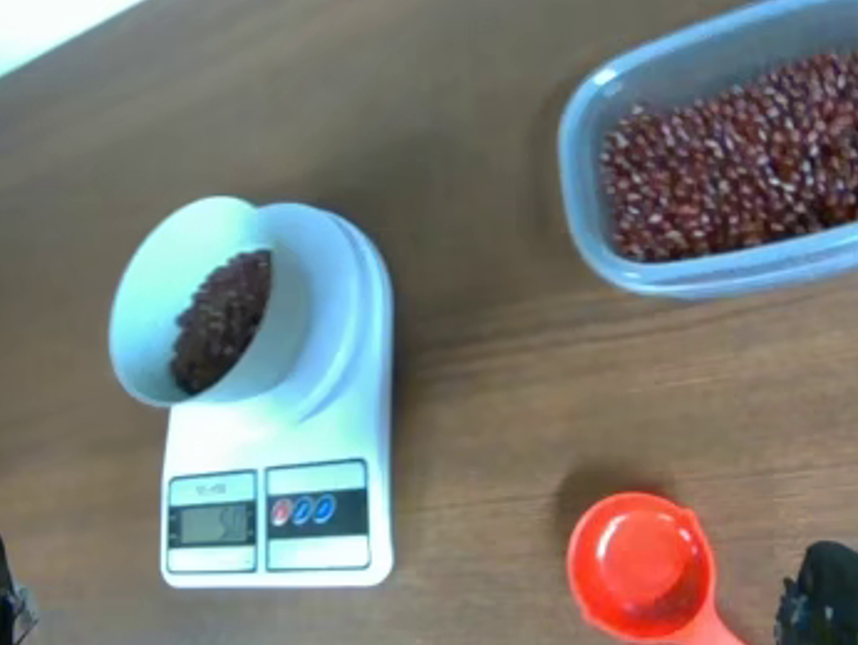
> Estimate the distance from the fingertips to the bowl near (849,11).
About 32.9 centimeters from the bowl near (849,11).
> Are the gripper fingertips closer than 50 centimeters to the scale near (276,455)? Answer yes or no.
Yes
> Left/right offset of the scoop with respect to the end effector?
9.7 centimeters to the right, roughly.
> Along the gripper's pointing direction, how far is the fingertip plane from the scoop?
About 19.0 centimeters, forward only.
